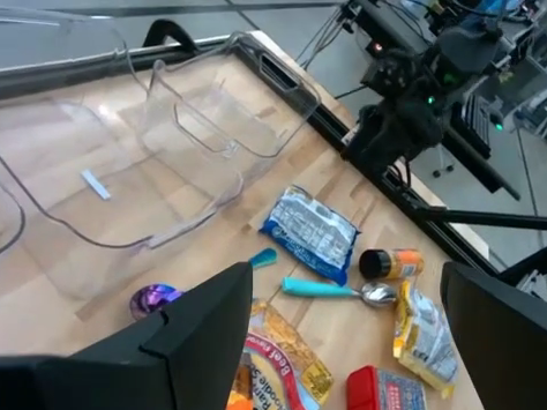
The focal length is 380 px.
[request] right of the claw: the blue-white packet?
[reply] no
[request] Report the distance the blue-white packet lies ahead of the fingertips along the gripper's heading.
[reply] ~38.3 cm
